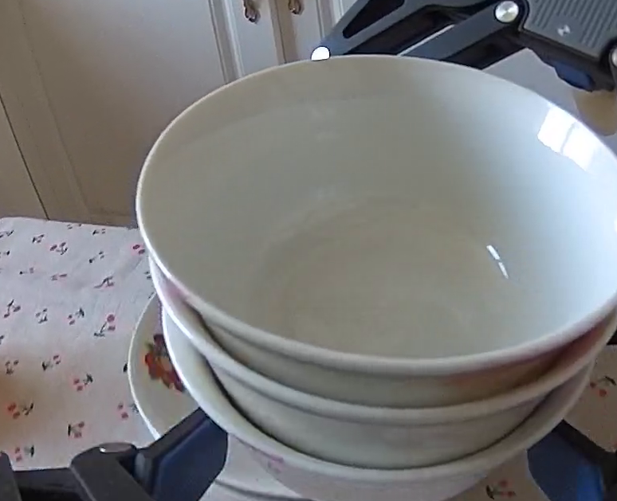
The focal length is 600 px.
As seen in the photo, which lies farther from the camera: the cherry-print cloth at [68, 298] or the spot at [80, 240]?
The spot at [80, 240]
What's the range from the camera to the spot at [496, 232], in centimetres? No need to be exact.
15cm
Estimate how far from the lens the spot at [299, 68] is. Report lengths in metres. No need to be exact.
0.16m
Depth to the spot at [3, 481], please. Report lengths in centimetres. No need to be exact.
8cm
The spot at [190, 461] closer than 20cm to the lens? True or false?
True
